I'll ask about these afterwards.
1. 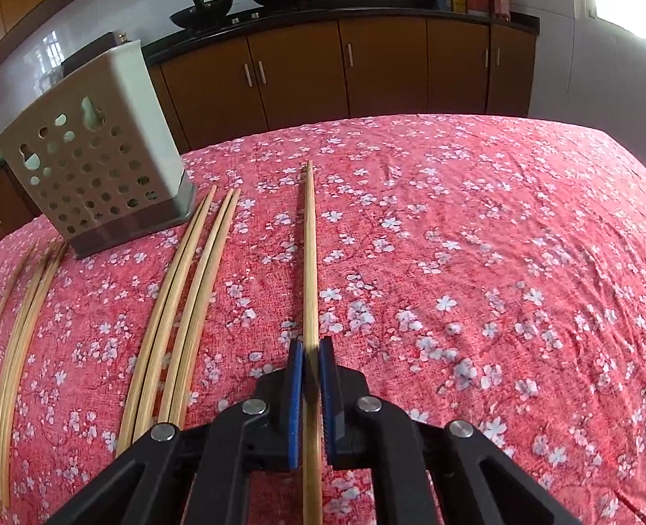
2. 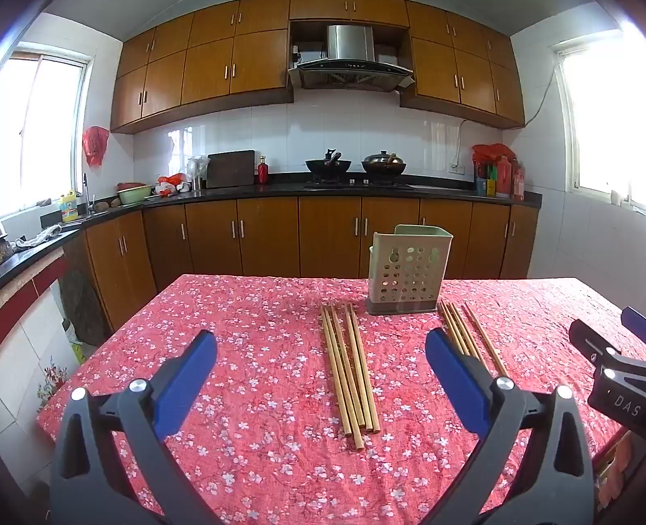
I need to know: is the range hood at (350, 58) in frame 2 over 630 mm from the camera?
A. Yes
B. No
A. Yes
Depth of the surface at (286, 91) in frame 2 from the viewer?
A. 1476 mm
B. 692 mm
A. 1476 mm
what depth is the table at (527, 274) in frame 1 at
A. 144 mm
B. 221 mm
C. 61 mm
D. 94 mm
A. 144 mm
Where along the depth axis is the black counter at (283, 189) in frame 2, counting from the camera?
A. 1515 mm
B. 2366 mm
A. 1515 mm
